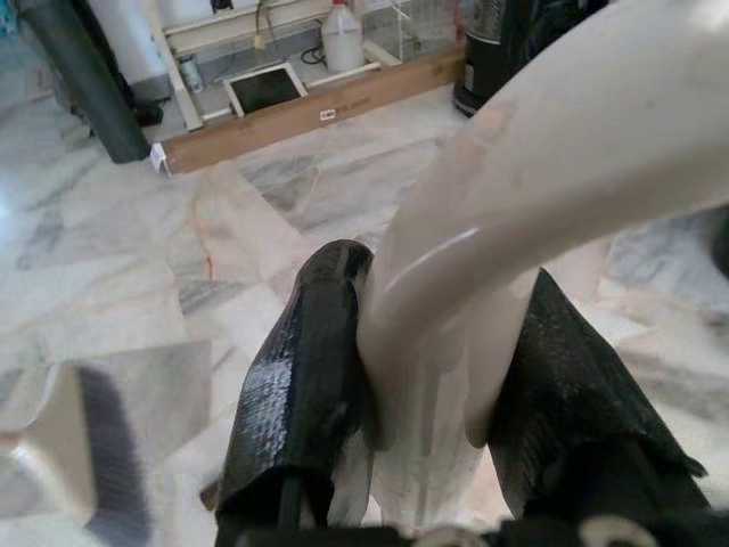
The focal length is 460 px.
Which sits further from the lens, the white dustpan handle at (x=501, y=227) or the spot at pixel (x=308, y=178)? spot at pixel (x=308, y=178)
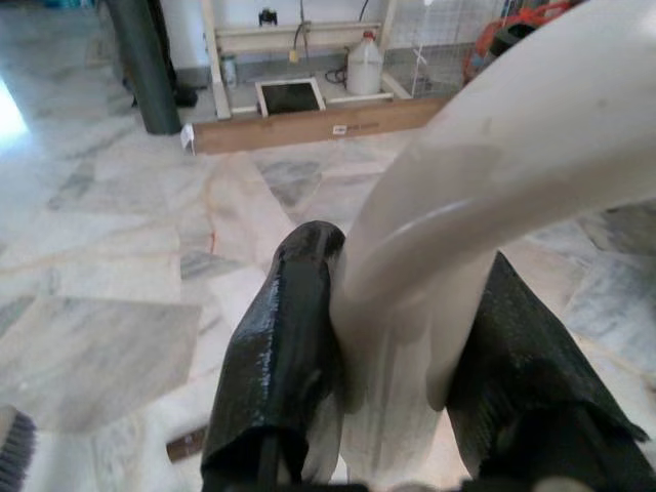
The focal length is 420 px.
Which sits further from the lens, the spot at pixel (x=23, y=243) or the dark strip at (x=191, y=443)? spot at pixel (x=23, y=243)
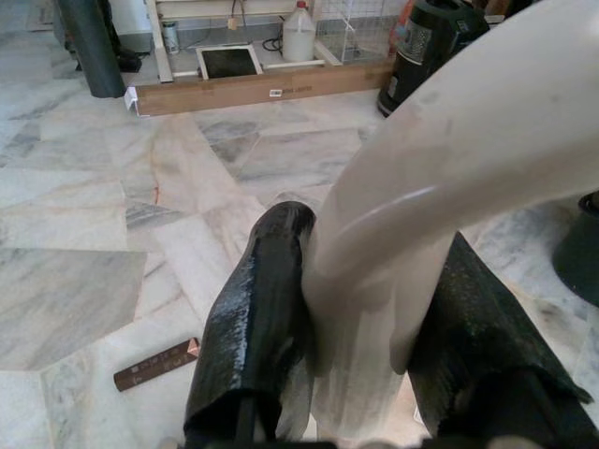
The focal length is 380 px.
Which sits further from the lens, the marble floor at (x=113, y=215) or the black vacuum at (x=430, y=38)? black vacuum
